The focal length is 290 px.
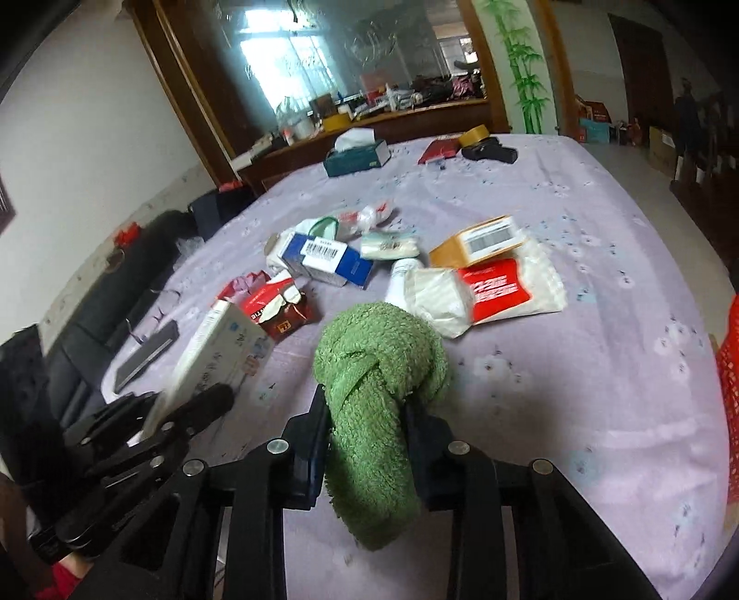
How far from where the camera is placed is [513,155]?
414 millimetres

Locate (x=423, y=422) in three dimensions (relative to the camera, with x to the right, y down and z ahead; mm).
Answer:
(20, 35, 90)

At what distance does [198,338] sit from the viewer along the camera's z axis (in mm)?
148

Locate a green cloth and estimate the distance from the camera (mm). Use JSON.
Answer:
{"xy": [377, 383], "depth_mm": 98}

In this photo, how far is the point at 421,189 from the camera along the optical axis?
42.9 cm

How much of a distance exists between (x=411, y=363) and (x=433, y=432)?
0.029 metres

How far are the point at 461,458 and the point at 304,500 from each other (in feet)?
0.149

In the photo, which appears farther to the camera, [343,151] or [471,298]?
[343,151]

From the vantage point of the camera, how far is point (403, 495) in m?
0.083

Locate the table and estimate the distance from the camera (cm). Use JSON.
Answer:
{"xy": [578, 393], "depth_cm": 14.2}

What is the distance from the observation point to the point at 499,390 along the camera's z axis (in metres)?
0.169

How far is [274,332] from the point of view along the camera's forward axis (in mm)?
270

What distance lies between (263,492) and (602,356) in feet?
0.705

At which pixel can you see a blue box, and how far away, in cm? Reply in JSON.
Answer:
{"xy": [326, 259], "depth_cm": 28.3}

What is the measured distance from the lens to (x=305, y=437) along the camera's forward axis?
82 millimetres

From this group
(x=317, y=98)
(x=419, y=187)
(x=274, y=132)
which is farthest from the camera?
(x=274, y=132)

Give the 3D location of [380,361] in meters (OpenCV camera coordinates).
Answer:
(0.006, 0.015, 0.102)

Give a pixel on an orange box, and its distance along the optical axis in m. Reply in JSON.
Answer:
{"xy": [481, 240], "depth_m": 0.173}

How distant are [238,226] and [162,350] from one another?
1.294 feet

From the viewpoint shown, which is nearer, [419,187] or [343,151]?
[419,187]

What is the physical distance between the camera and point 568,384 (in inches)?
5.84
